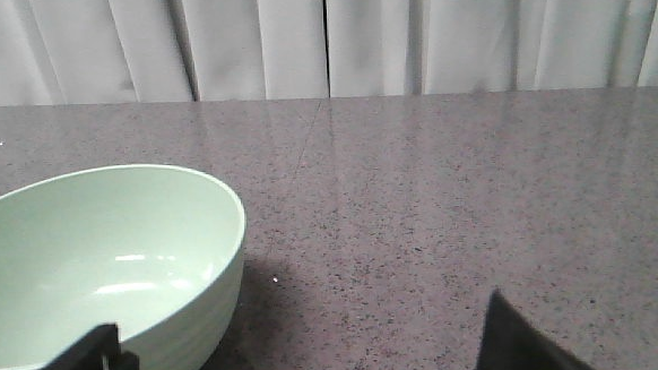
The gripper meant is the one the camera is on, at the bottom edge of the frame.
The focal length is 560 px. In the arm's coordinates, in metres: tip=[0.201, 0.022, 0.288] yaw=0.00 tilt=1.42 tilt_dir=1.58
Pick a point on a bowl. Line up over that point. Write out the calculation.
Bowl: at (81, 269)
Going straight down, the gripper lands: below the image
Error right in the image ~ -0.176 m
Error up in the image ~ 0.248 m
Image right, in the arm's axes = (cos(yaw), sin(yaw)) = (cos(0.00), sin(0.00)) = (1.000, 0.000)
Image up, in the arm's axes = (-sin(yaw), cos(yaw)) = (0.000, 1.000)
Move = error right * image right + error up * image up = -0.176 * (1.000, 0.000) + 0.248 * (0.000, 1.000) = (-0.176, 0.248) m
New position = tip + move = (0.201, 0.022) + (-0.176, 0.248) = (0.025, 0.270) m
Length of the move = sqrt((-0.176)**2 + 0.248**2) = 0.304 m
Lined up to begin with (within 0.02 m)? 0.304 >= 0.02, so no
